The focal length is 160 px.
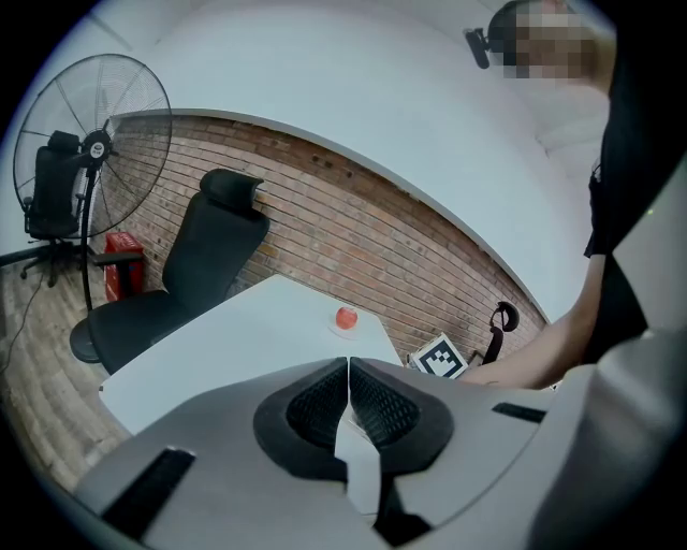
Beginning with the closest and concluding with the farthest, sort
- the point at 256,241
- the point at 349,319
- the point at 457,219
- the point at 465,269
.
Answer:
the point at 349,319, the point at 256,241, the point at 457,219, the point at 465,269

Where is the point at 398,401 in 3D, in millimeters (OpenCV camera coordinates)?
(24, 56, 61)

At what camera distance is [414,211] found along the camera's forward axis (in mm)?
833

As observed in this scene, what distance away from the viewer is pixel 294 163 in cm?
72.1

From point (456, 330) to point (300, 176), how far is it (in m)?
1.44

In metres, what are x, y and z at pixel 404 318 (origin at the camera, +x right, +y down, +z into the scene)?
(0.367, 0.264, 0.970)

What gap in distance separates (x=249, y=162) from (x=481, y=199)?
131.0 centimetres

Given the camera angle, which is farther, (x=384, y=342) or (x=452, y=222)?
(x=452, y=222)

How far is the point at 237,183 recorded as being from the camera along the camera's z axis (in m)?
0.58

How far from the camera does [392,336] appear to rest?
3.252 feet

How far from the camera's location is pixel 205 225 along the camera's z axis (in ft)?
2.00

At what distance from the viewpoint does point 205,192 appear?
0.58 meters

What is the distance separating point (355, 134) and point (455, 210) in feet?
2.04

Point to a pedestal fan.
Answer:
(90, 145)

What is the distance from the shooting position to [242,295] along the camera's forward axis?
1.592ft

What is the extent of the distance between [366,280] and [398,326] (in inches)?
14.76

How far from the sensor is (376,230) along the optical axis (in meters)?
0.84

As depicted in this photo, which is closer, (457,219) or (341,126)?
(341,126)
